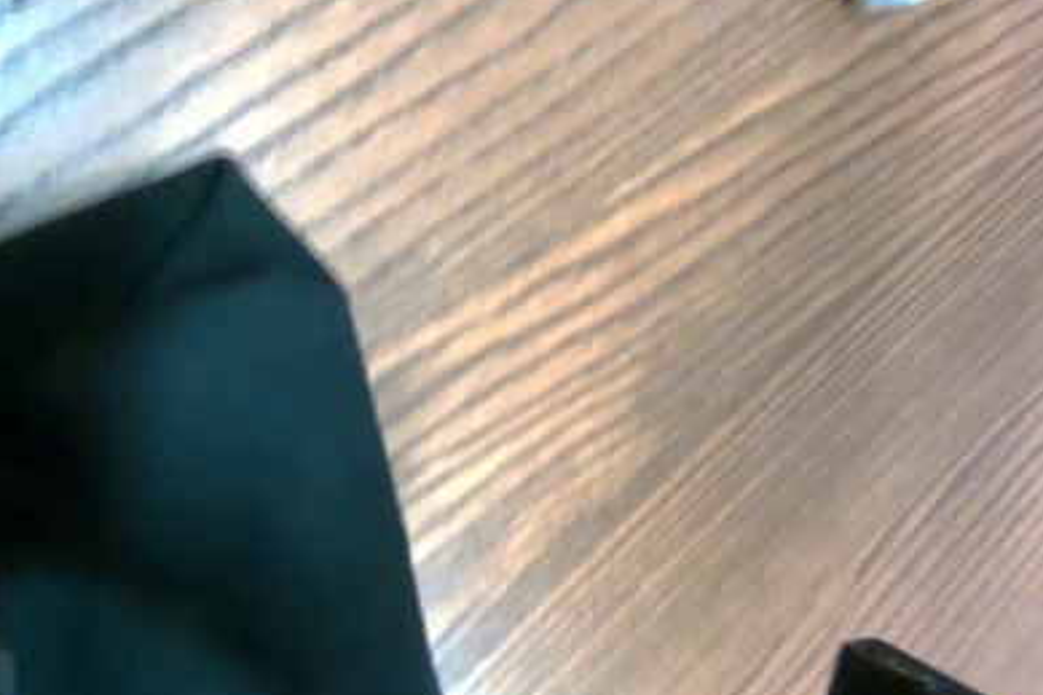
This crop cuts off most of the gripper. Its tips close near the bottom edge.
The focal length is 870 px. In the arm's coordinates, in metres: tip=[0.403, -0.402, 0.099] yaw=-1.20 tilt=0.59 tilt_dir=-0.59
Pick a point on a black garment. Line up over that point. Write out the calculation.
Black garment: pixel (54, 449)
Where the gripper would land: (199, 475)
Offset right in the image: about -0.027 m
Offset up in the image: about 0.008 m
Image right, in the arm's axes = (cos(yaw), sin(yaw)) = (cos(-1.20), sin(-1.20)) = (0.362, -0.932)
Image up, in the arm's axes = (-sin(yaw), cos(yaw)) = (0.932, 0.362)
Move = offset right * image right + offset up * image up = -0.027 * (0.362, -0.932) + 0.008 * (0.932, 0.362) = (-0.002, 0.028) m
New position = tip + move = (0.403, -0.402) + (-0.002, 0.028) = (0.401, -0.374) m
Distance to move = sqrt((-0.002)^2 + 0.028^2) = 0.028 m
Lined up before moving (within 0.02 m)? 0.028 >= 0.02, so no
